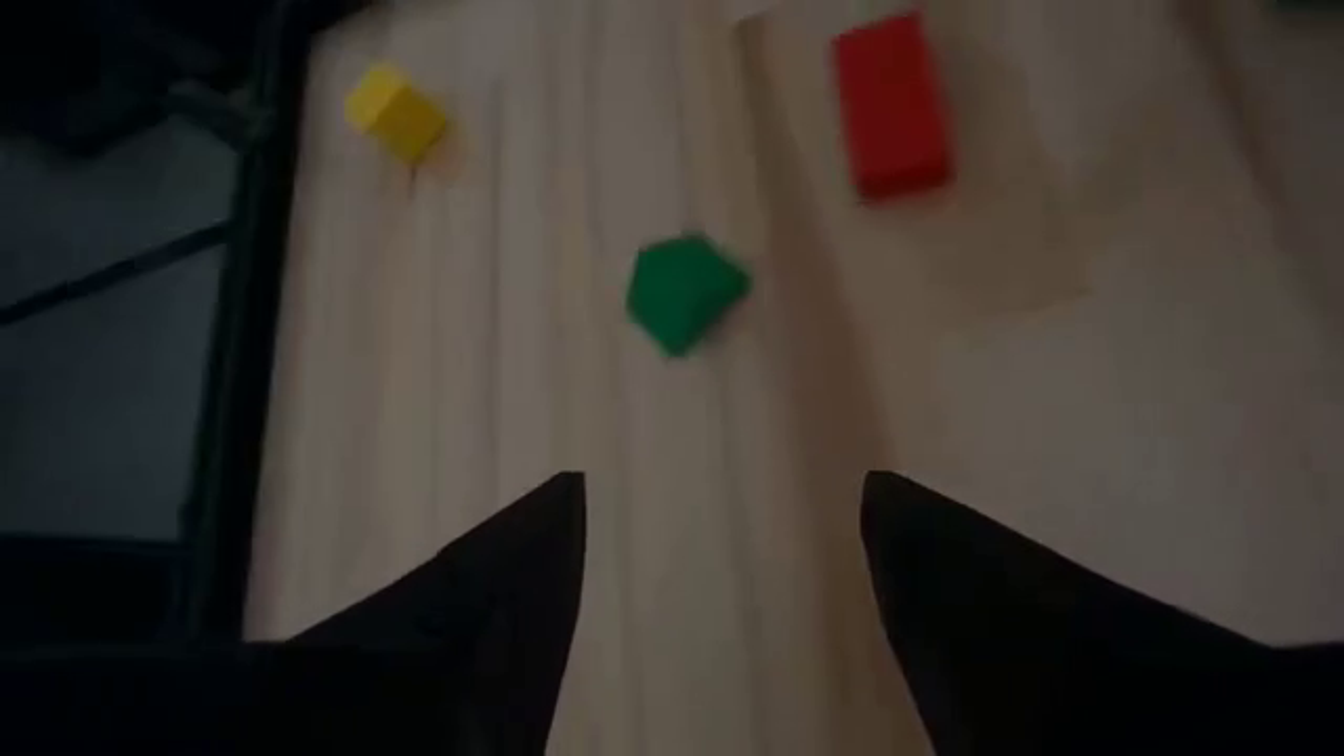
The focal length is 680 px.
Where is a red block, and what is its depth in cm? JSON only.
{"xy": [889, 103], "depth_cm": 21.9}
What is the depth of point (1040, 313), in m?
0.20
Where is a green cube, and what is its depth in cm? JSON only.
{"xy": [683, 295], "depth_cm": 23.7}
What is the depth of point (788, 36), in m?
0.26
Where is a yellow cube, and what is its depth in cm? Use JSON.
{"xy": [395, 110], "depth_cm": 31.0}
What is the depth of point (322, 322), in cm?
32.6
